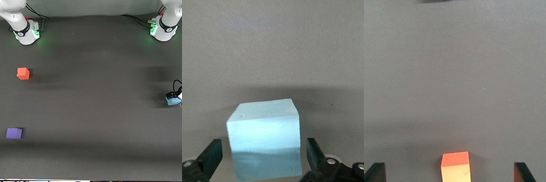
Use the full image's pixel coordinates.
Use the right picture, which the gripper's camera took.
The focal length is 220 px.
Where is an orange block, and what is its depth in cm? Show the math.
Location: (456, 172)
Edge pixels: (441, 173), (470, 171)
Size in pixels = √((470 - 441)² + (173 - 171)²) = 29 px
Real size ≈ 6.3 cm
Depth = focal length · real size / size in pixels = 220 · 6.3 / 29 = 47.8 cm
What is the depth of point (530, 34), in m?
0.474
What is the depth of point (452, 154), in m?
0.517
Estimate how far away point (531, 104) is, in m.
0.502
